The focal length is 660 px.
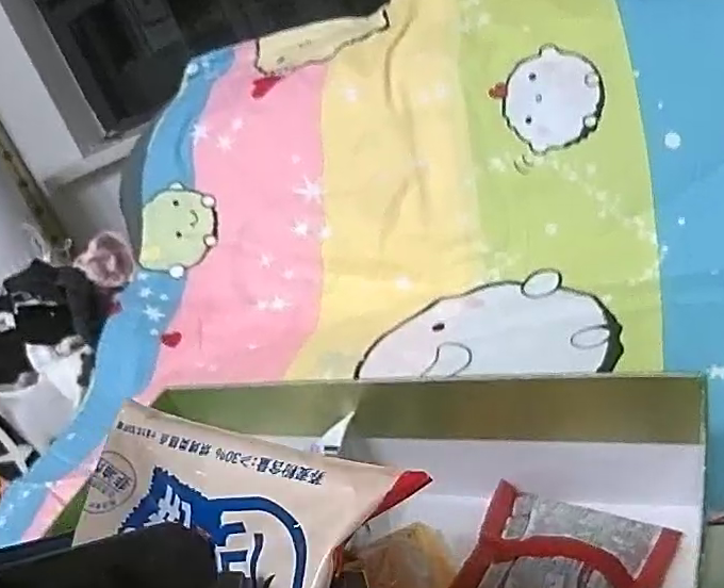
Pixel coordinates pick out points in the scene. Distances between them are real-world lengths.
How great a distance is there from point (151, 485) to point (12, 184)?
3.421 ft

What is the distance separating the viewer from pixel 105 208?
1241 mm

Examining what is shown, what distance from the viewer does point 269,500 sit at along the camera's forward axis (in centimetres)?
12.1

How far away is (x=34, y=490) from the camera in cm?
40.2

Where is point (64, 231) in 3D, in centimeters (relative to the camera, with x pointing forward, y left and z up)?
(127.2, 61.1, 14.9)

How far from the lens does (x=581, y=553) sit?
225mm

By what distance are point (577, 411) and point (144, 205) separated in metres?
0.452

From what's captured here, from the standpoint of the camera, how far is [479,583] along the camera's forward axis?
9.48 inches

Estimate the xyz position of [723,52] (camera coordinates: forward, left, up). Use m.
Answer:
(0.387, -0.251, 0.178)

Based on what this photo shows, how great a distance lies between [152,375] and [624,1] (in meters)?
0.457

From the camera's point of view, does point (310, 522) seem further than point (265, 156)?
No

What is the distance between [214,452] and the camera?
5.21 inches

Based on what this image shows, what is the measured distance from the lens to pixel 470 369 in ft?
1.256

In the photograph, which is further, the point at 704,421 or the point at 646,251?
the point at 646,251

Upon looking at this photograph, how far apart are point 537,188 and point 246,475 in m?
0.366

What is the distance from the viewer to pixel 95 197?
1.230 m

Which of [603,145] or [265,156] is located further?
[265,156]

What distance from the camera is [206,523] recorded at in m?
0.125

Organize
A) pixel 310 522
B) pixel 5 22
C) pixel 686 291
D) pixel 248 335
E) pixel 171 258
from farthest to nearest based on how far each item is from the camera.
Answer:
pixel 5 22 > pixel 171 258 > pixel 248 335 > pixel 686 291 > pixel 310 522

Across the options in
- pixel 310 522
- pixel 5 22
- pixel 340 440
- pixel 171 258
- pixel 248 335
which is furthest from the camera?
pixel 5 22

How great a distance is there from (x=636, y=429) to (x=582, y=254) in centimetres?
21.2

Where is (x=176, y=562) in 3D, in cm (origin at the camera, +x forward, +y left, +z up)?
(11.6, 3.6, -5.1)

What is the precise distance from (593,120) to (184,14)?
0.971 metres
